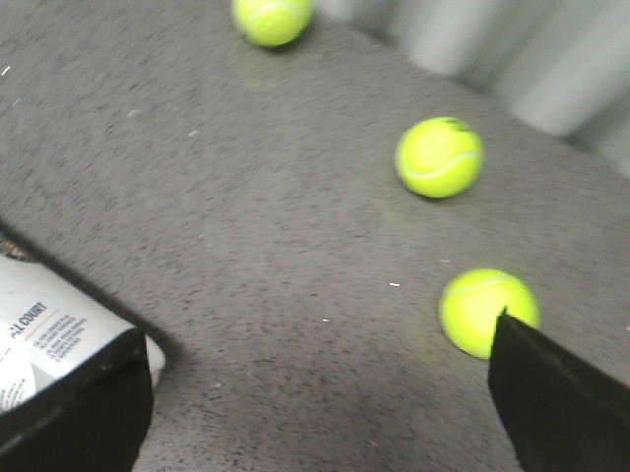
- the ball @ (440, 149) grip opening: 0.071 m.
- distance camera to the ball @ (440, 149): 0.389 m.
